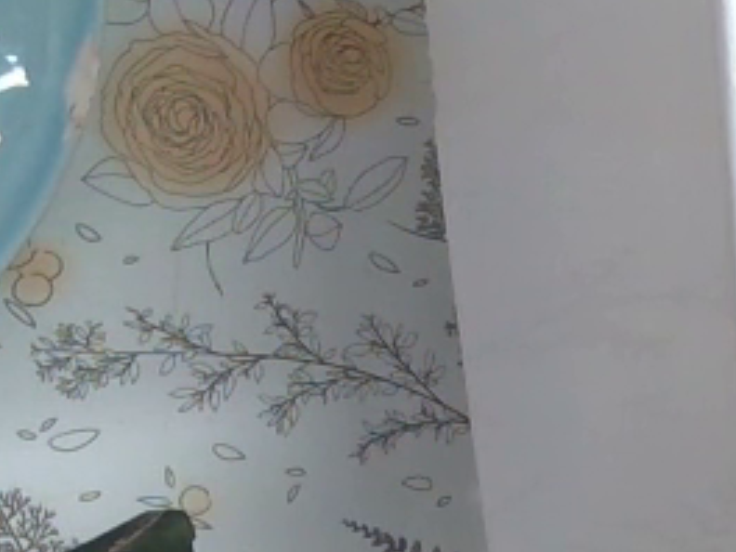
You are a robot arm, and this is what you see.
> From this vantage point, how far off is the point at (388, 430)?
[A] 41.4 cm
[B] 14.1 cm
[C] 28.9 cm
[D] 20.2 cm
[C] 28.9 cm
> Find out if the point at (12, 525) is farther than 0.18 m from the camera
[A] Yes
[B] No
[A] Yes
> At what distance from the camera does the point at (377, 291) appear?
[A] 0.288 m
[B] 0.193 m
[A] 0.288 m
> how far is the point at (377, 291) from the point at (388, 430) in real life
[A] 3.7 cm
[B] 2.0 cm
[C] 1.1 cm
[A] 3.7 cm
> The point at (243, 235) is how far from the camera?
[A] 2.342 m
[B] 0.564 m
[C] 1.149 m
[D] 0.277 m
[D] 0.277 m
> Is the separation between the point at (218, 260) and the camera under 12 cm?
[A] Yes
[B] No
[B] No
